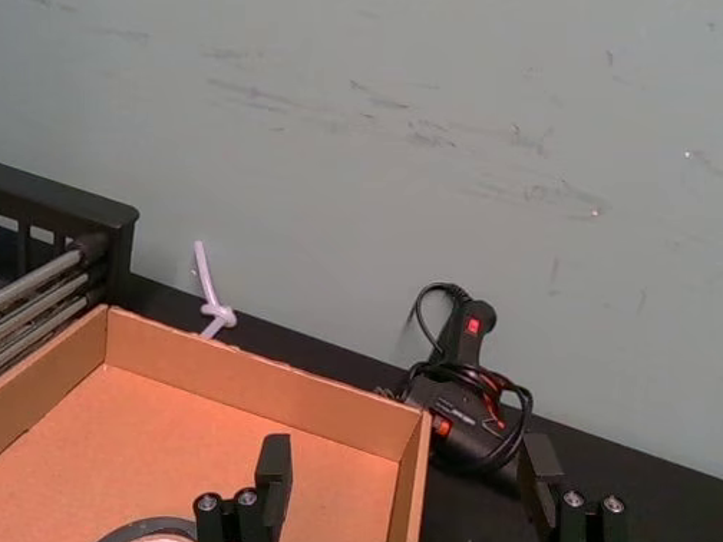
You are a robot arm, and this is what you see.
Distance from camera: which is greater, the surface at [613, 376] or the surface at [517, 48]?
the surface at [613, 376]
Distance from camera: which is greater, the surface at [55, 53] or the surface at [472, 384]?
the surface at [55, 53]
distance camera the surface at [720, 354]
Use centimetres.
about 37.6 cm
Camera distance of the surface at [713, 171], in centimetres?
about 33.3 cm
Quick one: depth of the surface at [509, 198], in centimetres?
about 36.3 cm
